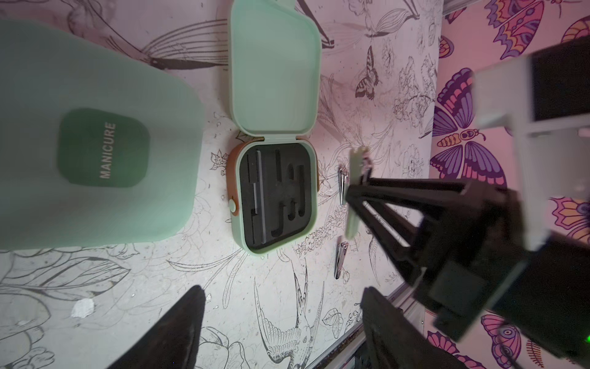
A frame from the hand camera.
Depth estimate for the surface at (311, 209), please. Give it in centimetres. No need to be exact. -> I'd say 25cm.
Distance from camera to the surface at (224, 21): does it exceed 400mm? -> no
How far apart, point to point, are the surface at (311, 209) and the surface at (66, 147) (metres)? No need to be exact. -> It comes to 0.21m.
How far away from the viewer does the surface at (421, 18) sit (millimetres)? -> Roughly 463mm from the viewpoint.
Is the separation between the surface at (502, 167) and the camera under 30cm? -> no
